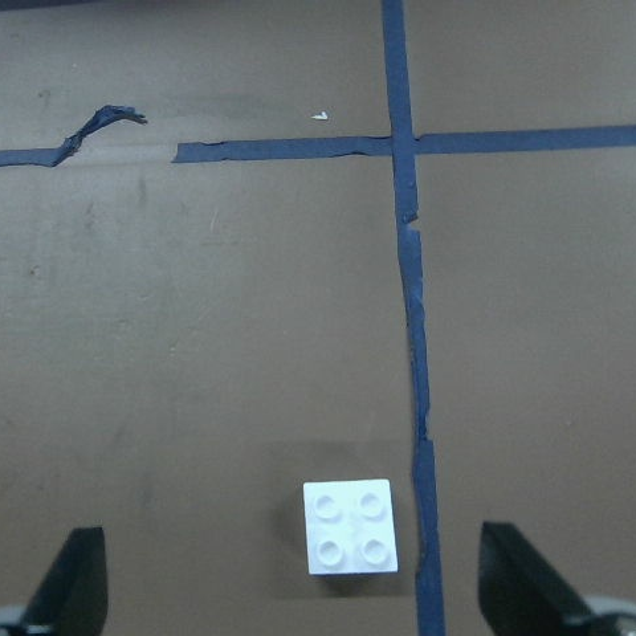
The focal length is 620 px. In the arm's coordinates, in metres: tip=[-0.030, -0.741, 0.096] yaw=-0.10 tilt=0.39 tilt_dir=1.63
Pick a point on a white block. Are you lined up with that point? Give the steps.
White block: at (349, 513)
Where the gripper would land: (291, 523)
Error right in the picture ≈ 0.021 m
Error up in the picture ≈ 0.004 m
Picture right, in the arm's axes = (cos(yaw), sin(yaw)) = (cos(-0.10), sin(-0.10)) = (0.995, -0.100)
Picture up, in the arm's axes = (-sin(yaw), cos(yaw)) = (0.100, 0.995)
Move = error right × picture right + error up × picture up = 0.021 × (0.995, -0.100) + 0.004 × (0.100, 0.995) = (0.021, 0.002) m
New position = tip + move = (-0.030, -0.741) + (0.021, 0.002) = (-0.009, -0.739) m
Distance to move = √(0.021² + 0.002²) = 0.021 m
Lined up (within 0.02 m)? 0.021 ≥ 0.02, so no
